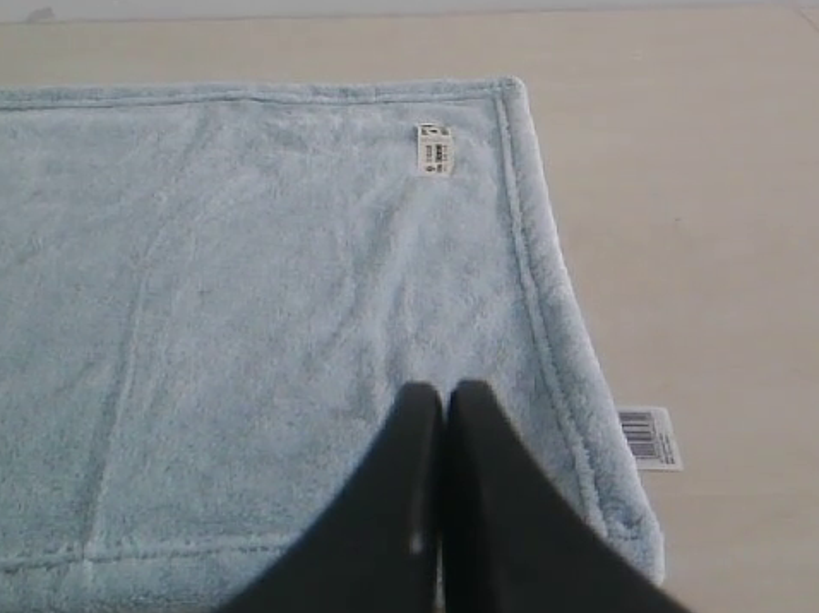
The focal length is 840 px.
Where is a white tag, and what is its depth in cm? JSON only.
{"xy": [648, 428], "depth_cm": 33.2}
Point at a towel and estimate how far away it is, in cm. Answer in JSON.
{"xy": [179, 291], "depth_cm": 38.6}
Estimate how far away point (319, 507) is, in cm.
29.5
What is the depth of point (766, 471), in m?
0.318
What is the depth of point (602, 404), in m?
0.335
